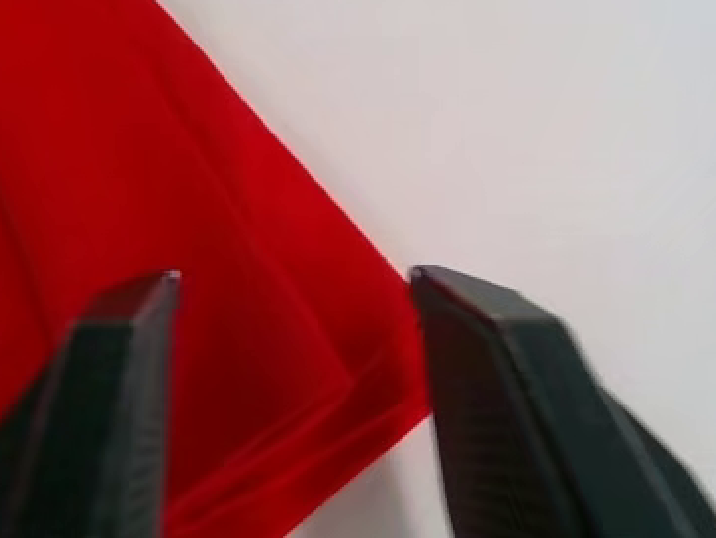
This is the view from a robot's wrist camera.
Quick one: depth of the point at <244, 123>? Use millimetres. Around 134 millimetres.
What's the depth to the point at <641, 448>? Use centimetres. I'd estimate 6.6 centimetres.
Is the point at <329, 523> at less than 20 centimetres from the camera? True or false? true
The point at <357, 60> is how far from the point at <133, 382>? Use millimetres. Straight line: 106 millimetres.
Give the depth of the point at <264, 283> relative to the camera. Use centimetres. It's 11.2 centimetres away.
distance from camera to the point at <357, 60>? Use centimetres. Approximately 15.7 centimetres.
